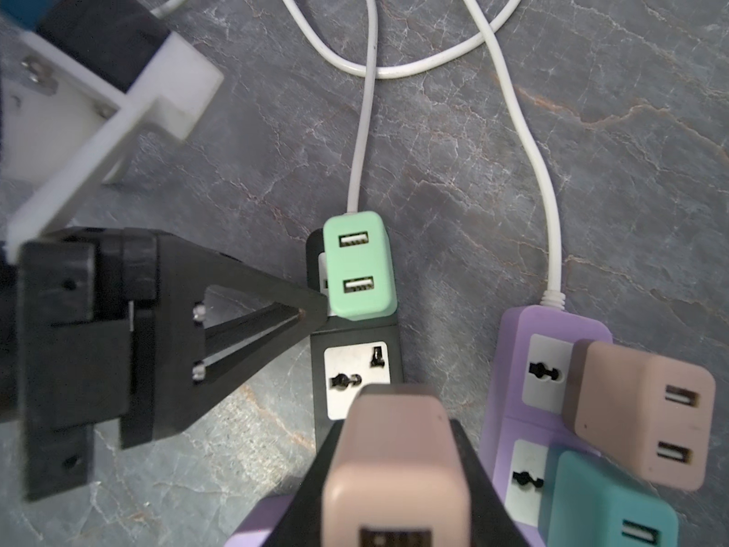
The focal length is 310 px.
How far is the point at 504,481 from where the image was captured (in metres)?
0.147

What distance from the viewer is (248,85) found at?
24.1 centimetres

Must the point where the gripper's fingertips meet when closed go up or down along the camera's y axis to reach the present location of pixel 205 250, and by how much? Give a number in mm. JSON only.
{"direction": "up", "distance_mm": 55}

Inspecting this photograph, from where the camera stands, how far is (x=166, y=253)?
0.109m

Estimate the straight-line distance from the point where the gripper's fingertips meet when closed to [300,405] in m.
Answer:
0.116

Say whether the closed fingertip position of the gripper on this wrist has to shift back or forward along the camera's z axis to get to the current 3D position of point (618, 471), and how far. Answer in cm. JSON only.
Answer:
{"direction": "forward", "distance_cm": 1.9}

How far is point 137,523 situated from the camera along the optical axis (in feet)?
0.657

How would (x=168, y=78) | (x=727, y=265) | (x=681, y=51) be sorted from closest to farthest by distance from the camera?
(x=168, y=78) < (x=727, y=265) < (x=681, y=51)

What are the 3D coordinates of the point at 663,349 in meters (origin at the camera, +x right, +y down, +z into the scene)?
(0.181, 0.043, 0.171)

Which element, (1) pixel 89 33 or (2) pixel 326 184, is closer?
(1) pixel 89 33

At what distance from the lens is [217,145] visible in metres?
0.236

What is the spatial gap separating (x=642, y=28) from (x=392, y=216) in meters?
0.230

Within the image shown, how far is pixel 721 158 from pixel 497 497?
10.62 inches

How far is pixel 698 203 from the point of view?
181 mm

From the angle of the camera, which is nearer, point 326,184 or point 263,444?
point 263,444

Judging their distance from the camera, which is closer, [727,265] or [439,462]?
[439,462]

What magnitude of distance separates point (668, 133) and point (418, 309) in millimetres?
207

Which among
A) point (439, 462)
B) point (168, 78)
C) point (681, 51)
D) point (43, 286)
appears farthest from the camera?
point (681, 51)

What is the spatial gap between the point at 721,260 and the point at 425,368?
198 mm

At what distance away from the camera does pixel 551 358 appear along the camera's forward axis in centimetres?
15.2

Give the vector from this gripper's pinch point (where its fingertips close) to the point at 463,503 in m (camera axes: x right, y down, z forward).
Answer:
(0.010, -0.010, -0.042)

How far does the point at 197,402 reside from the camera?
124 millimetres

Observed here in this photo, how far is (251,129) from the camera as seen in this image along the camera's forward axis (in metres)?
0.234

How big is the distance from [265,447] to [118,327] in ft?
0.429

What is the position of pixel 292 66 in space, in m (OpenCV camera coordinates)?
(-0.054, -0.150, 0.239)

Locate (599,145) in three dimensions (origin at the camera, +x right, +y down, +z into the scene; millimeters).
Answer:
(163, -83, 196)

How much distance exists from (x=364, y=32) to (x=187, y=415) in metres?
0.260
